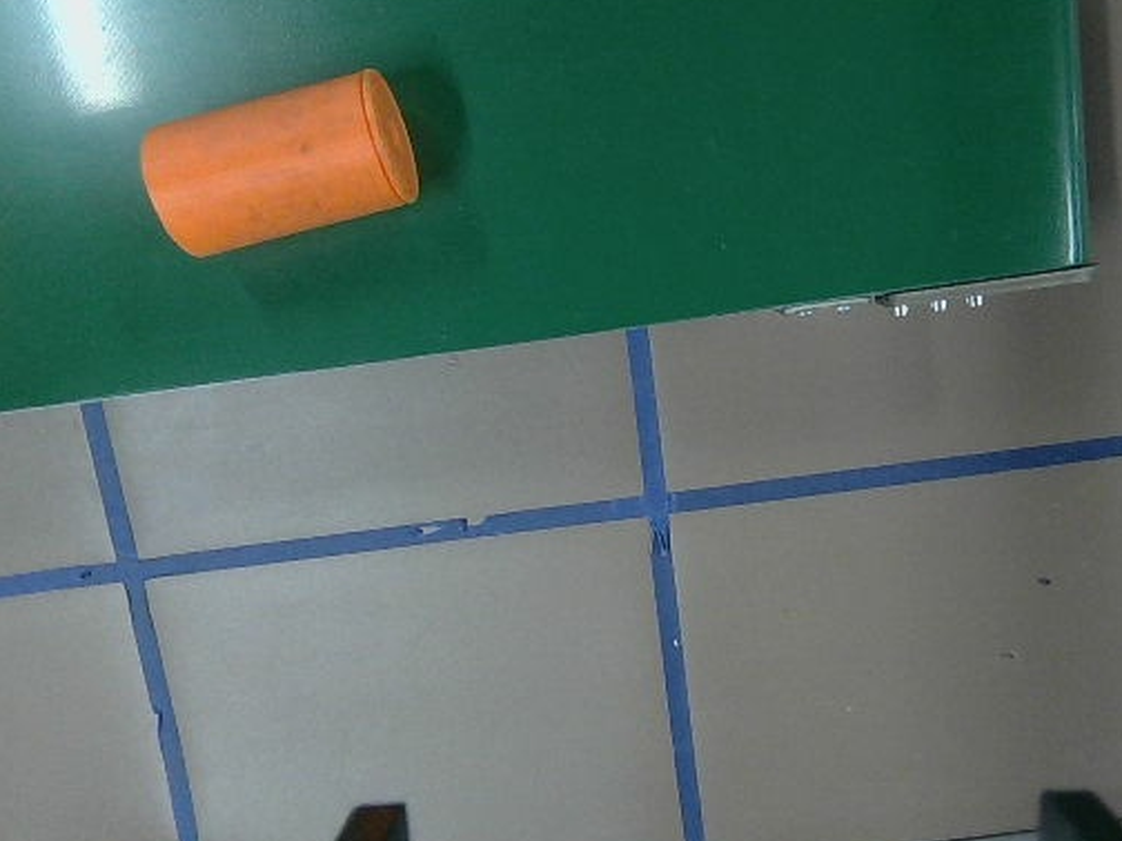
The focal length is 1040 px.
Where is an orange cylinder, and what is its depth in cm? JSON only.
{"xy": [272, 167], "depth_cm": 35.1}
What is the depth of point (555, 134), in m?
0.374
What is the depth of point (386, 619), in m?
0.485
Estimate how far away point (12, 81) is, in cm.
37.1
